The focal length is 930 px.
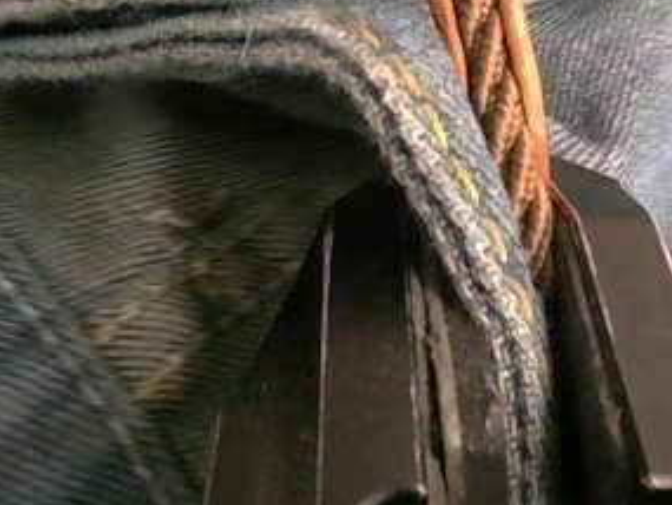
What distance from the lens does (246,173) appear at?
0.10 metres

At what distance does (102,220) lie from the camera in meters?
0.09

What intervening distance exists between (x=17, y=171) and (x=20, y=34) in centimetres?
1.4

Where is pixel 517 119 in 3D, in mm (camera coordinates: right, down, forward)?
(15, -11, 74)

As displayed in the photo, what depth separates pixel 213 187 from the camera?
3.76 inches

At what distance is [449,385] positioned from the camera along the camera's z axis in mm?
66

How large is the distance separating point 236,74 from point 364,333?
0.03 metres

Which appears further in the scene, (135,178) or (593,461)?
(135,178)

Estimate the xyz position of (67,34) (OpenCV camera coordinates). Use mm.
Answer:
(-25, -21, 88)

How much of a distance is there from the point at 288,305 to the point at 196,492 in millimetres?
29

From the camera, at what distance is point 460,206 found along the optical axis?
0.07 meters

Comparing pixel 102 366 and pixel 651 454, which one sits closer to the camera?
pixel 651 454

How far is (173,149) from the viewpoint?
96mm

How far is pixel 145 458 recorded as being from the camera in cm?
9.0

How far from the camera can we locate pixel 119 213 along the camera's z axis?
3.68 inches

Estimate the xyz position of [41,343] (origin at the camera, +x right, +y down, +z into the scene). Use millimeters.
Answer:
(-28, 8, 93)

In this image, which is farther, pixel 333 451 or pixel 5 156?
pixel 5 156

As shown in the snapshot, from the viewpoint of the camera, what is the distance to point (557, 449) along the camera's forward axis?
6.7cm

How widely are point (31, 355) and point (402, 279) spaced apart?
0.140 feet

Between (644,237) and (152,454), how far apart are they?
0.05 m

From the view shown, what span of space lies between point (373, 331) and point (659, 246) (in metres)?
0.02
